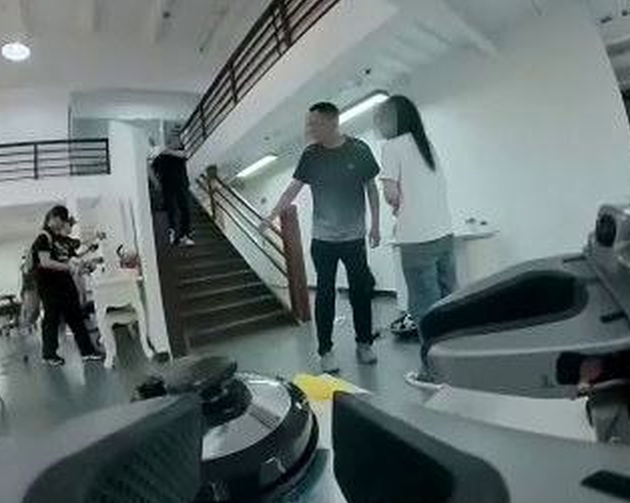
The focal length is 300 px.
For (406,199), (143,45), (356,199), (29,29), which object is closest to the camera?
(406,199)

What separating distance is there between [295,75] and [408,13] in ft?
4.158

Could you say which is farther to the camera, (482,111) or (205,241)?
(205,241)

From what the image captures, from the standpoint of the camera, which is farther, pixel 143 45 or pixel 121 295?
pixel 143 45

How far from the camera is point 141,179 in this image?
230.0cm

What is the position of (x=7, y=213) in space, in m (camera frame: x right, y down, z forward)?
(-6.003, -0.737, 4.123)

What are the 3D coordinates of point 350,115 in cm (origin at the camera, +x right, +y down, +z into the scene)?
(43.6, -157.3, 335.4)

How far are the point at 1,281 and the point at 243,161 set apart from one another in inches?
216.12

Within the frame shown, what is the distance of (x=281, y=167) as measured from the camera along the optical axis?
5.069m

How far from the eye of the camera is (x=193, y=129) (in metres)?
5.527

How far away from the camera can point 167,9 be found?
15.392 feet

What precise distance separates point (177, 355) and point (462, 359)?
272.6cm

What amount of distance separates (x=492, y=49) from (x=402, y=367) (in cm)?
293.3

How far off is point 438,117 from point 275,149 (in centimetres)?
270.3

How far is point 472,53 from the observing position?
2617 mm

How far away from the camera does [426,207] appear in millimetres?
1524

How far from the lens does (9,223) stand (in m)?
4.321

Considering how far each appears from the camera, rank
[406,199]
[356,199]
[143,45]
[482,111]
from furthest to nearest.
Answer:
1. [143,45]
2. [482,111]
3. [356,199]
4. [406,199]

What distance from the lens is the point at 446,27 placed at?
2.371 m

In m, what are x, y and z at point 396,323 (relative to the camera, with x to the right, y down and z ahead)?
(0.697, 0.611, 2.558)

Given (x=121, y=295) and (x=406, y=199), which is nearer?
(x=406, y=199)

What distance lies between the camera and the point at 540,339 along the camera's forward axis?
0.436ft

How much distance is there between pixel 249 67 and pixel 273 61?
2.703 ft
